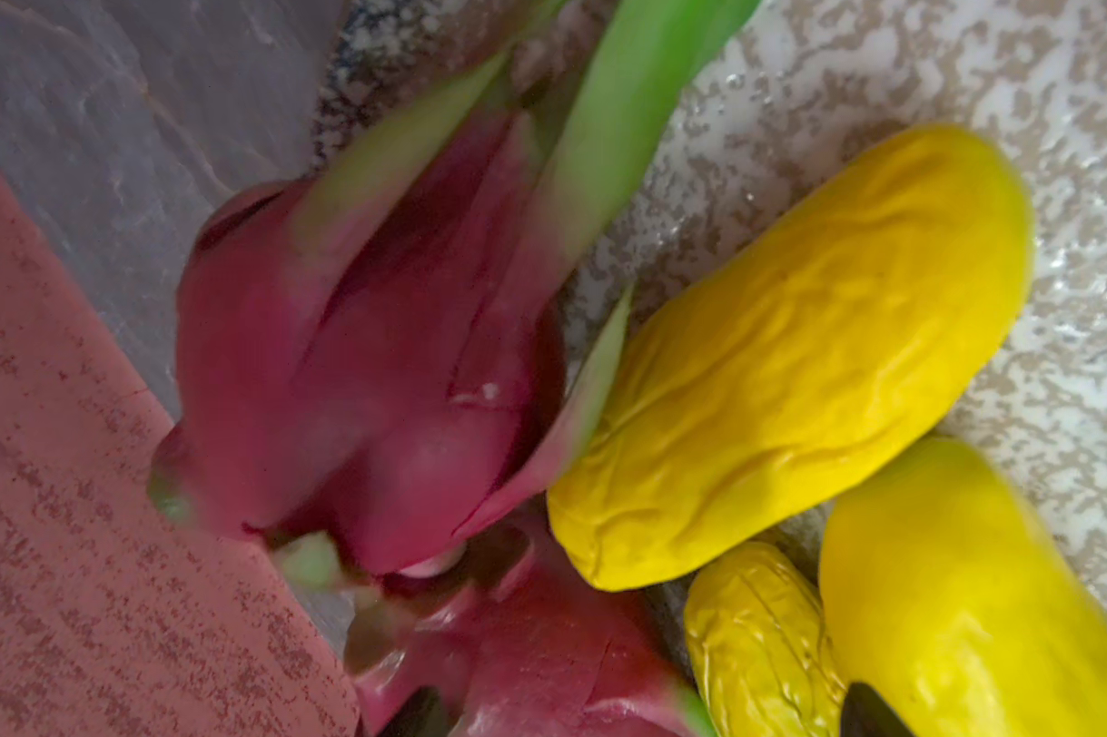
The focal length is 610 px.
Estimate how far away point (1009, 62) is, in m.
0.106
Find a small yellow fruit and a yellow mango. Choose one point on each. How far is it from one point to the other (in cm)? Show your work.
Small yellow fruit: at (968, 623), depth ≈ 11.5 cm
Yellow mango: at (805, 362), depth ≈ 10.7 cm
Offset in the image plane ≈ 5.7 cm
Depth offset = 11.5 - 10.7 = 0.8 cm
Total distance = √(offset in the image plane² + depth offset²) = √(5.7² + 0.8²) = 5.8 cm
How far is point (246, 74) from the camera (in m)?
0.186
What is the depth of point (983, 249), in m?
0.097
